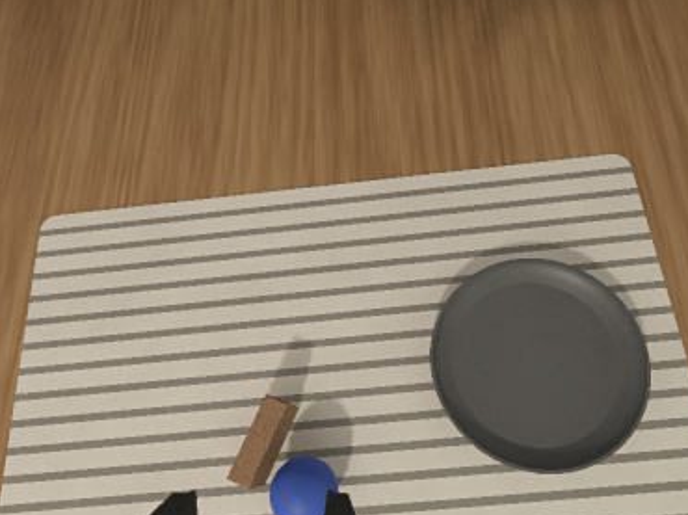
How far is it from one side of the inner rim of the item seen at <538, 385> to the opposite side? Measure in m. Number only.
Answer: 0.13
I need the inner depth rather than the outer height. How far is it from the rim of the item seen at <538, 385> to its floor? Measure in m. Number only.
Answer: 0.01
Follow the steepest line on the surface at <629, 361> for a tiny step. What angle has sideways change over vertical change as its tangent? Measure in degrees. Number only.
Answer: 59
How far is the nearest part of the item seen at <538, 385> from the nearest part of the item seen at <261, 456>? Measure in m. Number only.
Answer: 0.09
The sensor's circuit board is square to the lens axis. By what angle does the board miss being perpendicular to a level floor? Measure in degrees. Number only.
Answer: 68
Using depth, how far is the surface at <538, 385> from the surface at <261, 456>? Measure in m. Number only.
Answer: 0.17
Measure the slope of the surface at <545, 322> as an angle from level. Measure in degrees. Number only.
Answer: 0
